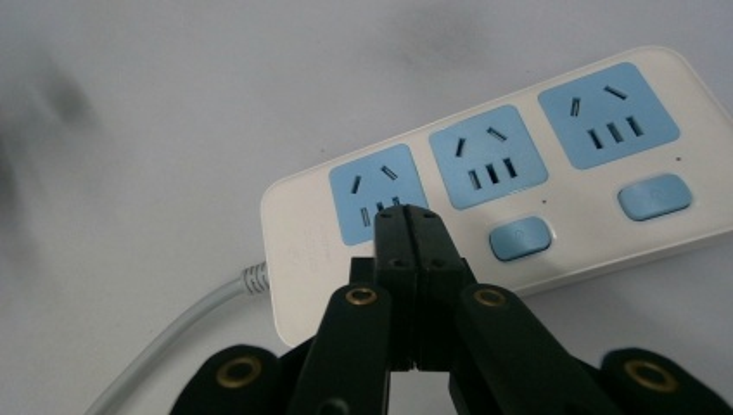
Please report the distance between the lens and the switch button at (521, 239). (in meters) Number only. 0.122
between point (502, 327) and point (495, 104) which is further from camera point (495, 104)
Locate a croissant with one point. Not visible
